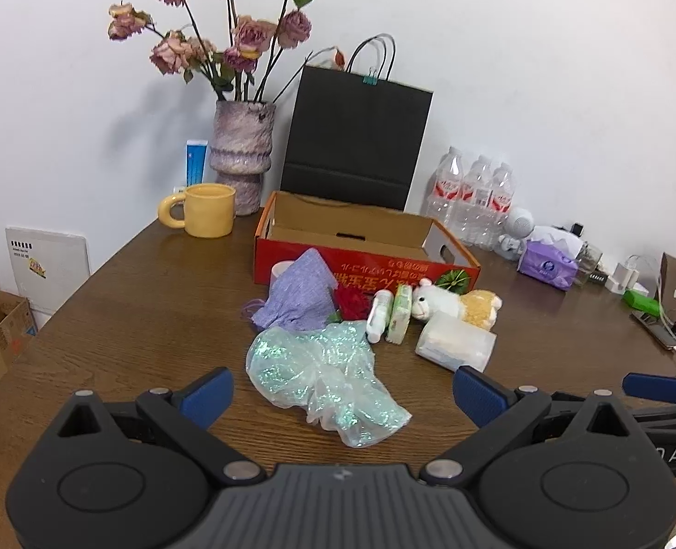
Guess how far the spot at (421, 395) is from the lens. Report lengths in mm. about 338 millimetres
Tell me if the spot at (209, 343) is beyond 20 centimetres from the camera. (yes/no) yes
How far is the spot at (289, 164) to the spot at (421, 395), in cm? about 49.3 centimetres
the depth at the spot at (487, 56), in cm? about 64.1 centimetres
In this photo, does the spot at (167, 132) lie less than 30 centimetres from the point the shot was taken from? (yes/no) no
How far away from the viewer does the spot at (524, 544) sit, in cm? about 3.5 centimetres
